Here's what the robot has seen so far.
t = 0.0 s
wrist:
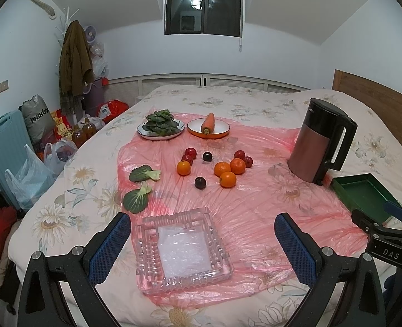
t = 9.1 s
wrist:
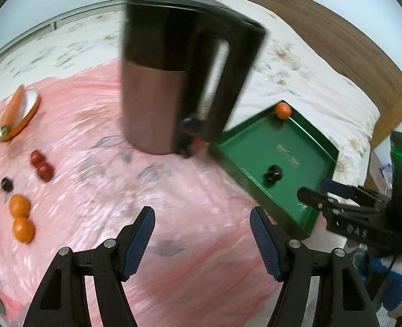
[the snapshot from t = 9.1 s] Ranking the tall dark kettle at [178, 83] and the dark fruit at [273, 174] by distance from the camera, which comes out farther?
The dark fruit
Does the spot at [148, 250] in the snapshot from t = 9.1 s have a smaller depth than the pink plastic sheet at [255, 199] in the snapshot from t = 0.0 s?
Yes
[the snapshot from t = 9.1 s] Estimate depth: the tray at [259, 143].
33.2 centimeters
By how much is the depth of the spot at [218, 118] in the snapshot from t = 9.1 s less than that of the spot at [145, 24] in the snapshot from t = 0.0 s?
130.7 centimeters
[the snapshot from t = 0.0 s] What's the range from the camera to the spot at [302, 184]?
42.4 centimeters
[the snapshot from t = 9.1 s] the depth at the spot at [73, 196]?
19.9 centimeters
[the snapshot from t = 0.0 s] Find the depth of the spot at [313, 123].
38.9 centimeters
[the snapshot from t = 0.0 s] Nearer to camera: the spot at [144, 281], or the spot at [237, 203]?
The spot at [144, 281]
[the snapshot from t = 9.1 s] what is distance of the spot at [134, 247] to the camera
7.6 centimeters
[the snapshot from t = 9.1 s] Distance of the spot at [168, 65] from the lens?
15.8 centimeters
